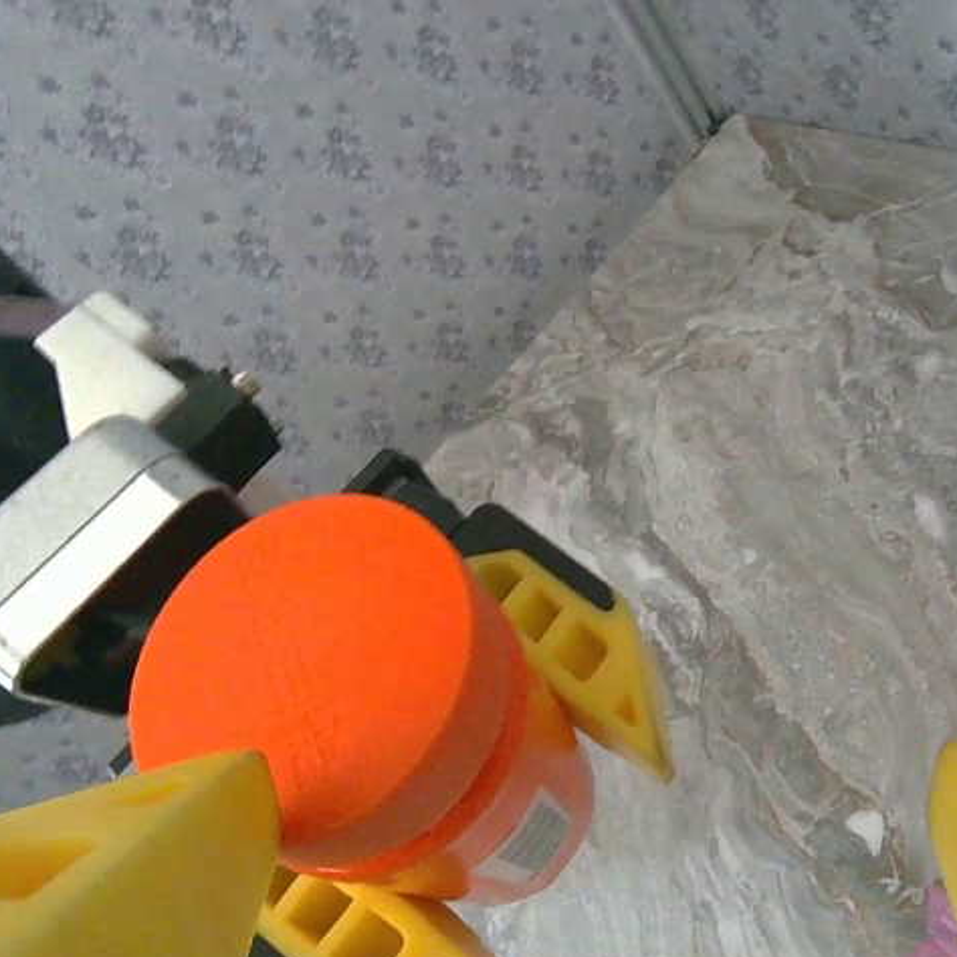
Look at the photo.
Operator: Where is the round orange cap located at <320, 659> relative to my fingertips, in my own frame, in m? Number only. Use signs: + is right and down and forward.
Robot: -0.036, -0.008, 0.013
